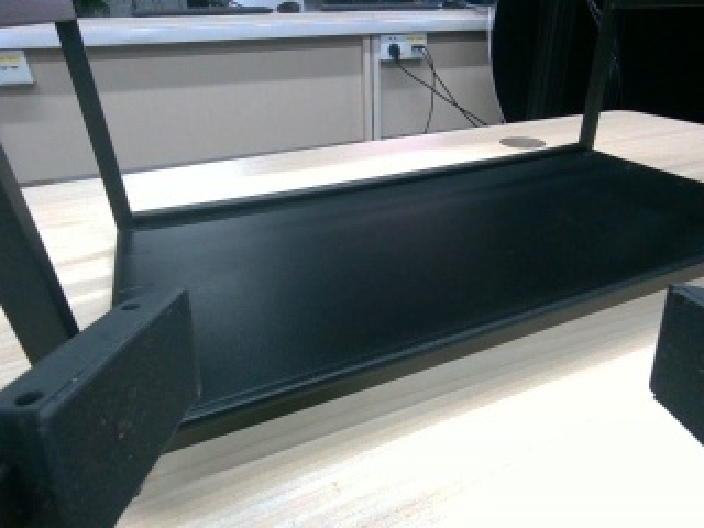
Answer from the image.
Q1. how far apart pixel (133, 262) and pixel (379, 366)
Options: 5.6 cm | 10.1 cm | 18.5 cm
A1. 18.5 cm

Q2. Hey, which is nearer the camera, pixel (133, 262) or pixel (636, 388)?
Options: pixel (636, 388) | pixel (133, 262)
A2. pixel (636, 388)

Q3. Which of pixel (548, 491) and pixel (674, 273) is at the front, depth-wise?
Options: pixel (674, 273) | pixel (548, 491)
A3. pixel (548, 491)

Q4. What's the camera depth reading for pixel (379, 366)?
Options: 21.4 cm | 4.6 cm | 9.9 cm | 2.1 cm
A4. 21.4 cm

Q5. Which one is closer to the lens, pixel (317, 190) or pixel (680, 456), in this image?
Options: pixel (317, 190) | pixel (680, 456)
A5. pixel (680, 456)

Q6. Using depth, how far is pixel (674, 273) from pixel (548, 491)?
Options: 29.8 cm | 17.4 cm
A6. 17.4 cm

